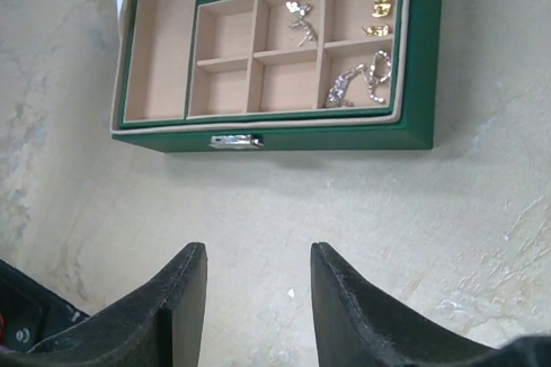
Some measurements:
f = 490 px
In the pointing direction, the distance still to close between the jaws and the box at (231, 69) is 20.1 cm.
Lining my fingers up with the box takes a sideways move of 2.0 cm left.
